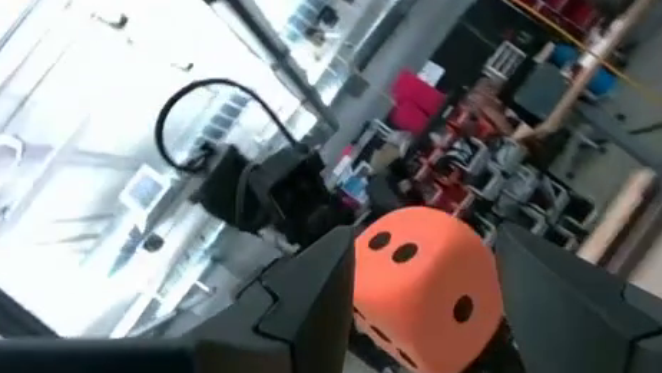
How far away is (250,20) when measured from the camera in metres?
2.539

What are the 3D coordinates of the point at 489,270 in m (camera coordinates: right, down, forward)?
(0.098, 0.052, 0.281)

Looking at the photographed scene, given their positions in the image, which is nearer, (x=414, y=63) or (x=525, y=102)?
(x=525, y=102)

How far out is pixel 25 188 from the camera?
3.308 metres

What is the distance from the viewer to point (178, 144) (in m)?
4.237

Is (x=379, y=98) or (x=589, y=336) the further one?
(x=379, y=98)

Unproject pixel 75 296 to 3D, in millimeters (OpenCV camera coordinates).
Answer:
(-2245, 963, 4385)

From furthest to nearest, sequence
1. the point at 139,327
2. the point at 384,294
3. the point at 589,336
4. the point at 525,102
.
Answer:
the point at 139,327 → the point at 525,102 → the point at 384,294 → the point at 589,336

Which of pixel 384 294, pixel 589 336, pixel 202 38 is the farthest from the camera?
pixel 202 38

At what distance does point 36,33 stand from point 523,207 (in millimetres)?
2716

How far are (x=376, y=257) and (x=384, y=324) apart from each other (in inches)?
1.63

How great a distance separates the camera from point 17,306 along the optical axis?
2.278ft

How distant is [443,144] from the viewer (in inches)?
87.30

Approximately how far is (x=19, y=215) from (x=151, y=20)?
1599 millimetres

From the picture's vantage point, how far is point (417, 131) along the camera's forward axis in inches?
88.83

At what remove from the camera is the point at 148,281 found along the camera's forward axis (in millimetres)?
4863

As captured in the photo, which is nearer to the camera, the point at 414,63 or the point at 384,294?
the point at 384,294

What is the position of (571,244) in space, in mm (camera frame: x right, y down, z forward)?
(1125, 273, 2078)

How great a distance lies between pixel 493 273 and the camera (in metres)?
0.283

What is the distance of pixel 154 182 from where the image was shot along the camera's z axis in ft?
13.642

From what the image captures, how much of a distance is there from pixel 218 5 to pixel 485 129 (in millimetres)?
1422

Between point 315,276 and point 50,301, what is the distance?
481.2cm

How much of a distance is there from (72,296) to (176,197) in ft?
4.003
